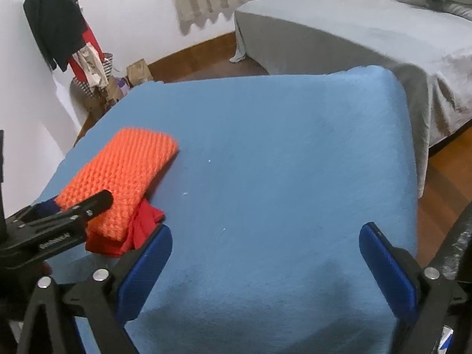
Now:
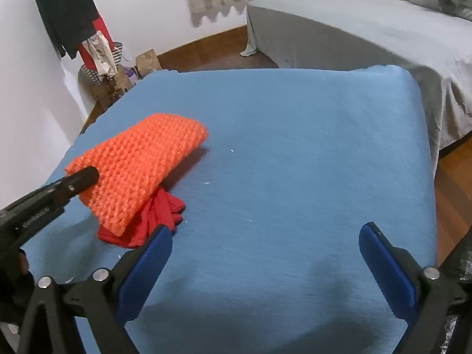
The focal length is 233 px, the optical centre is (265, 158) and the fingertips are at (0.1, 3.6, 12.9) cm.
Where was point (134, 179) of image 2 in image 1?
[116, 190]
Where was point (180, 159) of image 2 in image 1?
[156, 171]
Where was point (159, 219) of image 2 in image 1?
[144, 227]
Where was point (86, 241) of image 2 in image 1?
[78, 250]
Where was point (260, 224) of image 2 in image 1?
[245, 231]
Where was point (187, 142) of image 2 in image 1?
[161, 154]
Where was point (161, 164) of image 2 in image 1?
[139, 176]
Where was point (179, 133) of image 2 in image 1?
[153, 147]
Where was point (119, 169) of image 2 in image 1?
[101, 182]
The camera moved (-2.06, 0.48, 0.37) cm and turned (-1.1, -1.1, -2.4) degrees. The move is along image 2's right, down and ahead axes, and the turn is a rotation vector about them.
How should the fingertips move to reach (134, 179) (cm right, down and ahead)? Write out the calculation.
In image 1: (116, 190)
Lens distortion: too large to triangulate
Estimated depth ≈ 19.5 cm
Right of the camera ≈ -12.5 cm
Down from the camera ≈ 2.0 cm
From the fingertips = (right, down, depth) − fingertips = (-12.5, 2.0, 19.5) − (0.1, 3.6, 12.9) = (-12.6, -1.6, 6.6) cm
Between the fingers? no
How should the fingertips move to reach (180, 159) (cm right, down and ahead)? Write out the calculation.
In image 1: (156, 171)
Lens distortion: too large to triangulate
Estimated depth ≈ 22.7 cm
Right of the camera ≈ -8.7 cm
Down from the camera ≈ 0.1 cm
From the fingertips = (right, down, depth) − fingertips = (-8.7, 0.1, 22.7) − (0.1, 3.6, 12.9) = (-8.8, -3.5, 9.8) cm
Between the fingers? no
